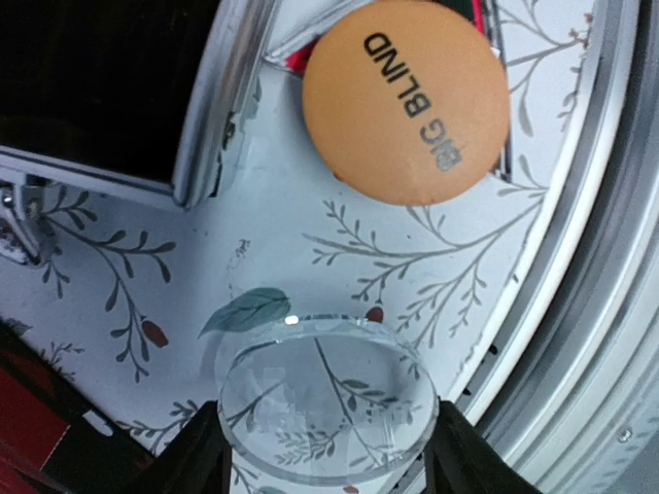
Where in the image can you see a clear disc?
[324,395]

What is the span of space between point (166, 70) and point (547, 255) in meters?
0.140

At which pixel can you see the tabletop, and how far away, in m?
(287, 215), 0.092 m

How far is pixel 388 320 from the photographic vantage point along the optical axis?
0.101m

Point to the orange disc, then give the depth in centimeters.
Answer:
[408,98], 7.0 centimeters

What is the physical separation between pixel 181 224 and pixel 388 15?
0.075 metres

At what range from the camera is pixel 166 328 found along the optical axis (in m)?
0.101

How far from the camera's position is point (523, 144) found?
0.086 metres

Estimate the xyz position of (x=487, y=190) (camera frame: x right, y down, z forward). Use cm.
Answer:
(4.5, -1.4, 9.0)

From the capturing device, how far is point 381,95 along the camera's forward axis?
0.070m

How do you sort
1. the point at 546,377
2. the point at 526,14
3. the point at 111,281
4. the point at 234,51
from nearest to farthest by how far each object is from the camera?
1. the point at 234,51
2. the point at 526,14
3. the point at 111,281
4. the point at 546,377

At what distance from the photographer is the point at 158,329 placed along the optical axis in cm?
10.1

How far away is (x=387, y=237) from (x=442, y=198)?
0.071 ft

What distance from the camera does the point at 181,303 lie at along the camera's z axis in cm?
9.9

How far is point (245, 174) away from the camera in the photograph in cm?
8.8

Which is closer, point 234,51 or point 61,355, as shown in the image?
point 234,51

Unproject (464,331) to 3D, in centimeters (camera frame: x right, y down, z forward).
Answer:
(4.4, 2.8, 10.3)

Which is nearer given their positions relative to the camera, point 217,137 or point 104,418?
point 217,137

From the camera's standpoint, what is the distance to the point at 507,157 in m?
0.085

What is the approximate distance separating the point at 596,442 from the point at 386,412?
14.0 cm
